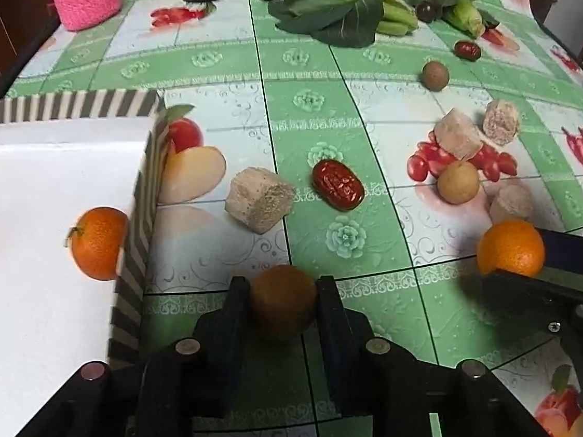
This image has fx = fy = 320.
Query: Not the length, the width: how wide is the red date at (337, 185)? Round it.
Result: 2 cm.
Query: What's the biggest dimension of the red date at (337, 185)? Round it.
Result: 3 cm.
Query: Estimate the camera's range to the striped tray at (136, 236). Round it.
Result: 12 cm.
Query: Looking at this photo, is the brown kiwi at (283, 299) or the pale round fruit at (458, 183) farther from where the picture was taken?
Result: The pale round fruit.
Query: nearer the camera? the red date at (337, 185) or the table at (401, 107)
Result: The red date.
